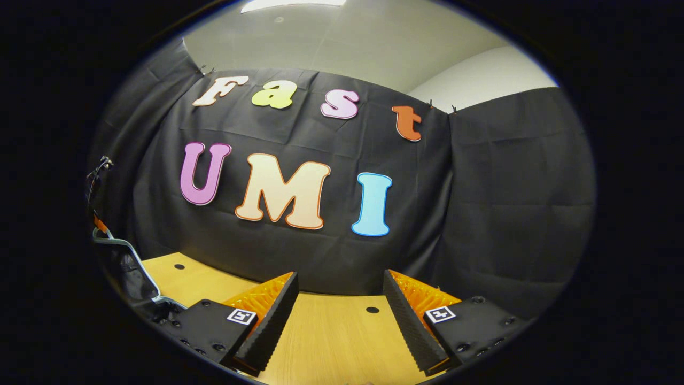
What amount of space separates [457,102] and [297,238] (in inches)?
70.45

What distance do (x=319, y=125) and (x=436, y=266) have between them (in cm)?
100.9

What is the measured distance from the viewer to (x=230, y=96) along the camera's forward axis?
642mm

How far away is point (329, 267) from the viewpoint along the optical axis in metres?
0.643

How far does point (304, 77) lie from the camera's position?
2.503 feet

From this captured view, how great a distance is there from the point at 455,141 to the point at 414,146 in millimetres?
361

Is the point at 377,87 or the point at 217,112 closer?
the point at 217,112

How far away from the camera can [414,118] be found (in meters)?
0.863

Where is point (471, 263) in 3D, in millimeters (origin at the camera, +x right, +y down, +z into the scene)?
(603, 350, 571)

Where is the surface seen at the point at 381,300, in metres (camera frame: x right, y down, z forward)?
(0.184, 0.543, 0.646)

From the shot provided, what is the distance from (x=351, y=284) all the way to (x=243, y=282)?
0.467 metres

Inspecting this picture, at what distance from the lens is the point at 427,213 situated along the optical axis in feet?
2.585

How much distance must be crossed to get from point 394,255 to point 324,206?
0.403 meters

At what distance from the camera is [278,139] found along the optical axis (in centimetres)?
66.7

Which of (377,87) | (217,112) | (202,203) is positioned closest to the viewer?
(202,203)

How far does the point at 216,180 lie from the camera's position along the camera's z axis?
0.562 m

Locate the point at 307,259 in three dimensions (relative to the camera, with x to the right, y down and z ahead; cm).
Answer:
(-13.7, 28.1, 62.7)

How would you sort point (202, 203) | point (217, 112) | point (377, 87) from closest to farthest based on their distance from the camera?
point (202, 203) < point (217, 112) < point (377, 87)

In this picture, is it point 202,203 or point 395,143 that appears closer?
point 202,203

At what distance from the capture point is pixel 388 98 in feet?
2.812

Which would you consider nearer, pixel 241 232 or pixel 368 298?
pixel 241 232

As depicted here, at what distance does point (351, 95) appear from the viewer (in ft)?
2.626

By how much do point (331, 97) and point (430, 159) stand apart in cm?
65.9
